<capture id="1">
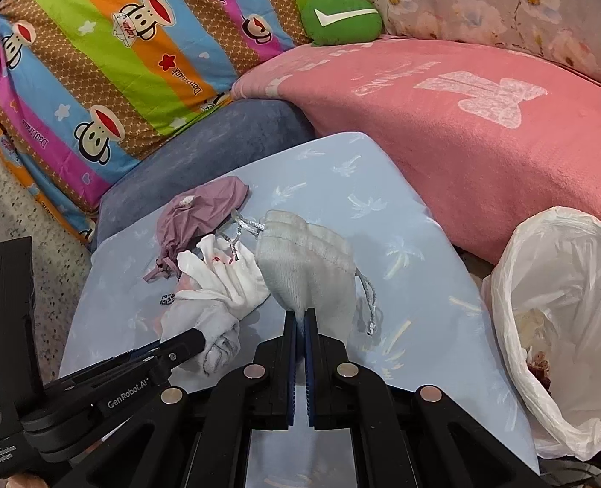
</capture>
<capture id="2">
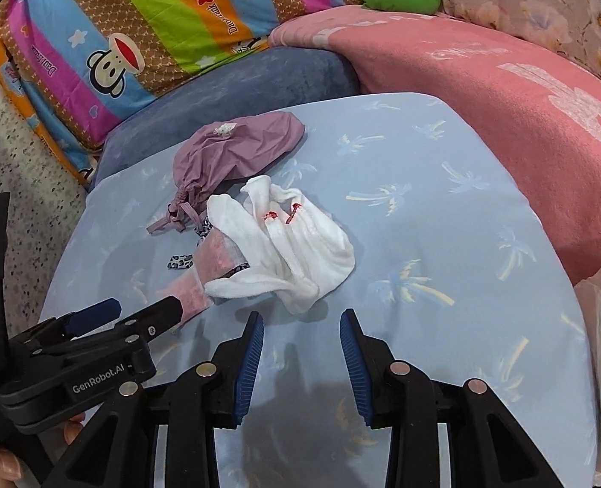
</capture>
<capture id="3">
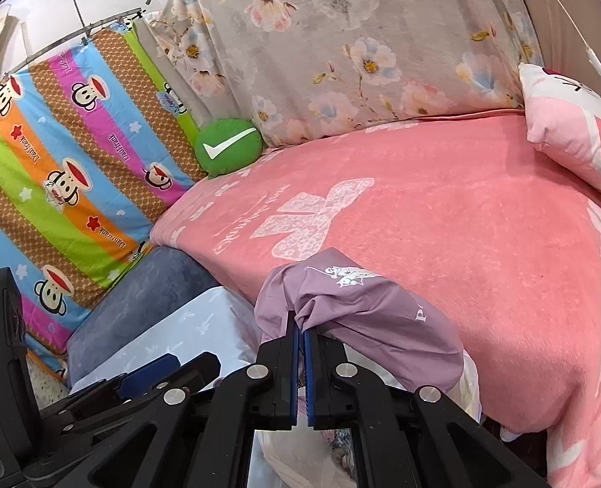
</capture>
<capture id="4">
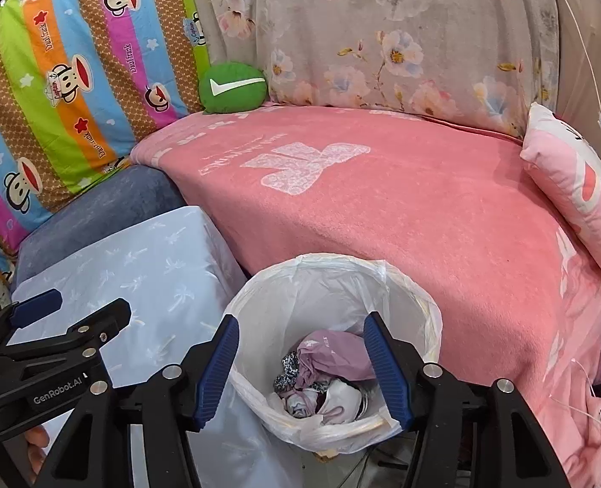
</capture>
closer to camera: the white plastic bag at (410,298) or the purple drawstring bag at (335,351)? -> the white plastic bag
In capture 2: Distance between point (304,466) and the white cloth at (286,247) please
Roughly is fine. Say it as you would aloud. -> five inches
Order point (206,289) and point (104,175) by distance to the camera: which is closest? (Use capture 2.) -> point (206,289)
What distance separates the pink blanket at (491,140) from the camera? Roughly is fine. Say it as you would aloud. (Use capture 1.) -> ten inches
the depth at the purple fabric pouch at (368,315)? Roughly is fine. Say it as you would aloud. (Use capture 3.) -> four inches
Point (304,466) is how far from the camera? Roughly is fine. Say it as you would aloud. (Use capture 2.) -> four inches
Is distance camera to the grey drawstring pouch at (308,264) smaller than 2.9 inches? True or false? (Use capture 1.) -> false
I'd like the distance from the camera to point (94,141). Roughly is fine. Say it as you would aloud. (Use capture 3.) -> thirty-two inches
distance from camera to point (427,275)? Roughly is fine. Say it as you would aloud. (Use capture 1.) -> nine inches
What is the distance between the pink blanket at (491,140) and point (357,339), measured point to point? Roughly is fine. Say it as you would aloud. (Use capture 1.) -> twelve inches
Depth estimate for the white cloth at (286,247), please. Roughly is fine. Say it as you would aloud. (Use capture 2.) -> six inches
